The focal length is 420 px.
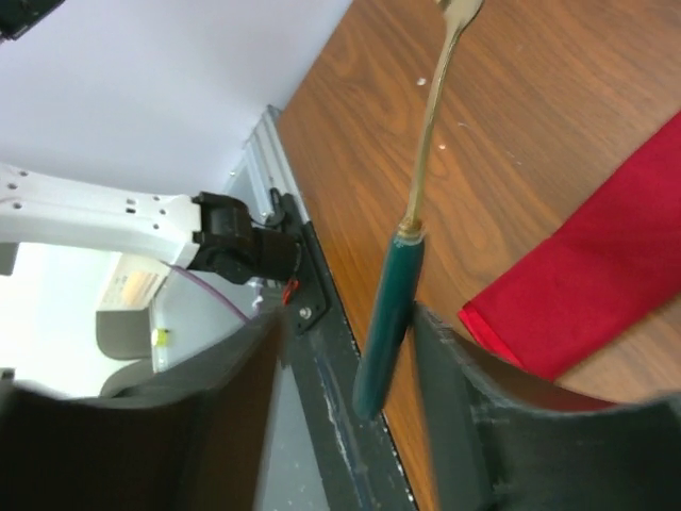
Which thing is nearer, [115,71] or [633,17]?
[633,17]

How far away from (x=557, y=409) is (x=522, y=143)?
12.63 inches

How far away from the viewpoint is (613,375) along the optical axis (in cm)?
26.5

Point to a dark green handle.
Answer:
[388,309]

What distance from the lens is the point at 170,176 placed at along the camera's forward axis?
740 millimetres

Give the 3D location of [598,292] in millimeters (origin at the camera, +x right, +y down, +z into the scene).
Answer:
(158, 19, 263)

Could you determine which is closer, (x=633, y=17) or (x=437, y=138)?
(x=633, y=17)

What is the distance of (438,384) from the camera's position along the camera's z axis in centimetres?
11.1

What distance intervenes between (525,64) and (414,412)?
1.038 feet

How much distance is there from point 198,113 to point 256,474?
0.664 meters

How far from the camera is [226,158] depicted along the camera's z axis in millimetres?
750

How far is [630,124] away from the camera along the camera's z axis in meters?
0.280

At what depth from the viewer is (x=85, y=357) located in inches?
84.88

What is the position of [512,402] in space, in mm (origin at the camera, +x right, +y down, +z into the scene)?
(26, 23, 67)

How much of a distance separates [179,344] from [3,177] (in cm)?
53.5

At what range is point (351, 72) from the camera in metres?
0.539

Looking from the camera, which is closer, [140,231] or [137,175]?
[140,231]

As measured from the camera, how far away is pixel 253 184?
69.0cm
